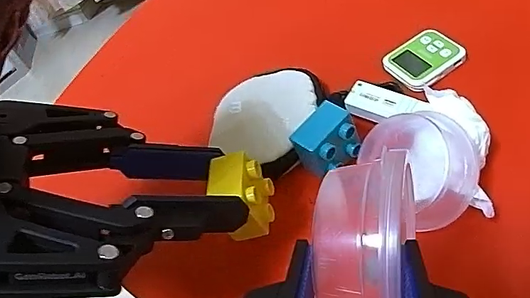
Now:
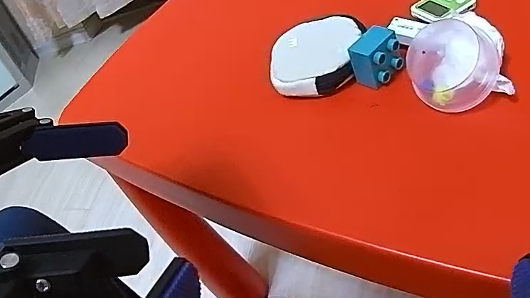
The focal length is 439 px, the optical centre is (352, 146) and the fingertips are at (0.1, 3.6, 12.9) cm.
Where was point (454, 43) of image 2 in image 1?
[422, 137]
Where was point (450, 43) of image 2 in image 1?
[417, 137]
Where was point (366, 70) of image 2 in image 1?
[313, 161]
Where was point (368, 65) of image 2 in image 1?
[314, 159]
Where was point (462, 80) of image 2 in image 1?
[432, 189]
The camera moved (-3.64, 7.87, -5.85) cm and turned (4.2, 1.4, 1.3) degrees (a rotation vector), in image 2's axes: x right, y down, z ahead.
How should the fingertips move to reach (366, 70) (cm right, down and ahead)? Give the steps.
Match in image 1: (313, 161)
Lens distortion: small
Corrected for the turn = (313, 161) rotated by (-4.2, -1.4, -1.3) degrees = (303, 194)
Shift in y = 194 - 70 = 124 px
Pixels from centre = 194 - 146 = 48 px
Depth = (focal length * move down - pixels from centre * move ahead) / shift = (439 * 7.87 - 48 * (-5.85)) / 124 = (3454.93 - (-280.8)) / 124 = 3735.73 / 124 = 30.1 cm
Right of the camera = (x - centre x) * depth / focal length = (366 - 352) * 30.1 / 439 = 1.0 cm
Down from the camera = (y - centre y) * depth / focal length = (70 - 146) * 30.1 / 439 = -5.2 cm
From the fingertips = (right, down, depth) - fingertips = (1.0, -5.2, 30.1) - (0.1, 3.6, 12.9) = (0.9, -8.8, 17.2) cm
Between the fingers? no
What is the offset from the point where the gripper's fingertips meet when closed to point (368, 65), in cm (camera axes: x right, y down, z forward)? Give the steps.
Match in image 1: (314, 159)
Lens distortion: small
Corrected for the turn = (314, 159) rotated by (-4.2, -1.4, -1.3) degrees = (304, 192)
Shift in y = 192 - 65 = 127 px
Pixels from centre = 192 - 146 = 46 px
Depth = (focal length * move down - pixels from centre * move ahead) / shift = (439 * 7.87 - 46 * (-5.85)) / 127 = (3454.93 - (-269.1)) / 127 = 3724.03 / 127 = 29.3 cm
Right of the camera = (x - centre x) * depth / focal length = (368 - 352) * 29.3 / 439 = 1.1 cm
Down from the camera = (y - centre y) * depth / focal length = (65 - 146) * 29.3 / 439 = -5.4 cm
From the fingertips = (right, down, depth) - fingertips = (1.1, -5.4, 29.3) - (0.1, 3.6, 12.9) = (1.0, -9.0, 16.4) cm
Between the fingers? no
